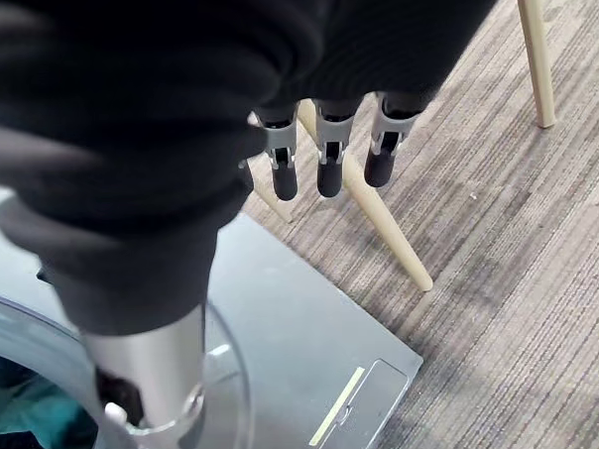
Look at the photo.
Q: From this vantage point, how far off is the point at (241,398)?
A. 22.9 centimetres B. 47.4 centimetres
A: A
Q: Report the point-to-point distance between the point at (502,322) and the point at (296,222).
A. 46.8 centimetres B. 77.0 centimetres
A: A
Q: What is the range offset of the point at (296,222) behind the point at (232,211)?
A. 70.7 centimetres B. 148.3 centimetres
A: A
